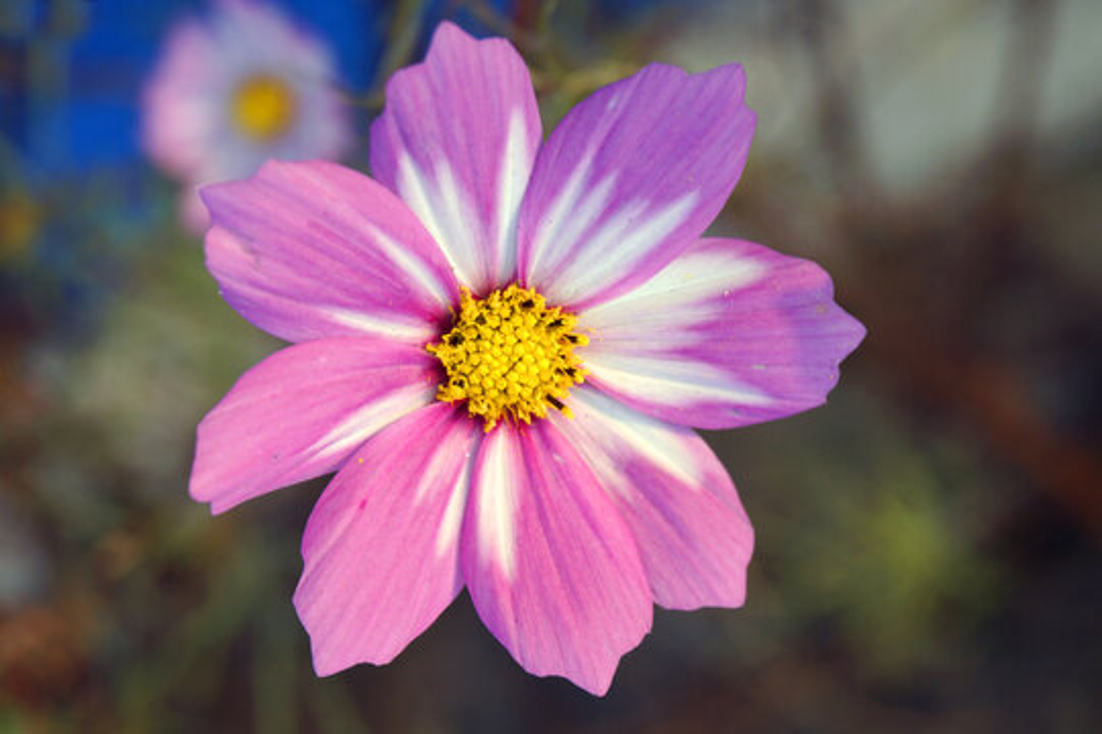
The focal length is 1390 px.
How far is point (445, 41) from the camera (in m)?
0.127
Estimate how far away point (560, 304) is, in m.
0.143
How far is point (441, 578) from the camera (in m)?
0.138
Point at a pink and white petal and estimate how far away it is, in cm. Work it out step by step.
Pixel: (723, 337)
Edges: (580, 353), (860, 323)
Size in the image = √((860 - 580)² + (353 - 323)²) = 282 px
Physical size ≈ 2.7 cm
Depth = focal length · physical size / size in the image = 1390 · 2.7 / 282 = 13.3 cm
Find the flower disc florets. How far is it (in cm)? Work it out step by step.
Pixel: (509, 355)
Edges: (429, 351), (588, 341)
Size in the image = √((588 - 429)² + (351 - 341)²) = 159 px
Physical size ≈ 1.6 cm
Depth = focal length · physical size / size in the image = 1390 · 1.6 / 159 = 14.0 cm
